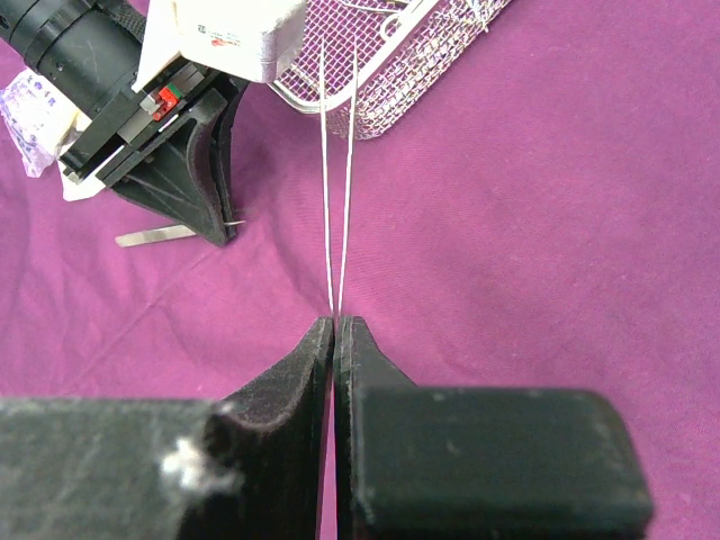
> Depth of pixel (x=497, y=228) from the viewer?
0.251 m
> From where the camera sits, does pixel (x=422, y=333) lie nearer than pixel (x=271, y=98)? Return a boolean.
true
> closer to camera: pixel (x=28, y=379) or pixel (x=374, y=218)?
pixel (x=374, y=218)
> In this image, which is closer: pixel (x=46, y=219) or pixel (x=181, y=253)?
pixel (x=181, y=253)
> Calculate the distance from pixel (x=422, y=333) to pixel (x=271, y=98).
0.199 m
